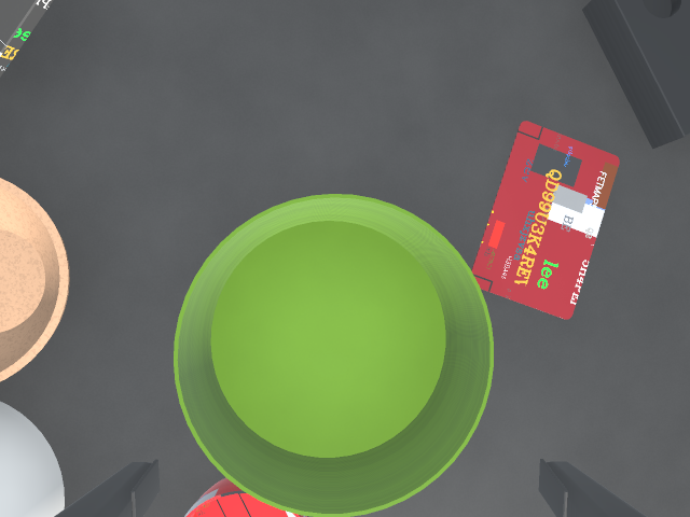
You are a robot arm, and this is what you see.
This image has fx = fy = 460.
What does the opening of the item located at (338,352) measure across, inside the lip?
Approximately 11.0 cm.
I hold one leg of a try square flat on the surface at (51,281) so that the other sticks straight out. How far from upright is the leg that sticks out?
Approximately 46 deg.
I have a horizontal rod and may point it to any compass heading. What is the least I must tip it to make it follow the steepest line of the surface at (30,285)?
Approximately 0 deg.
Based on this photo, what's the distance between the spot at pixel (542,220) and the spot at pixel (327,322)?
Approximately 11.6 cm.
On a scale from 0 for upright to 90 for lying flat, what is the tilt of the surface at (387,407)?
Approximately 90 deg.
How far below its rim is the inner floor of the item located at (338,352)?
Approximately 4.7 cm.
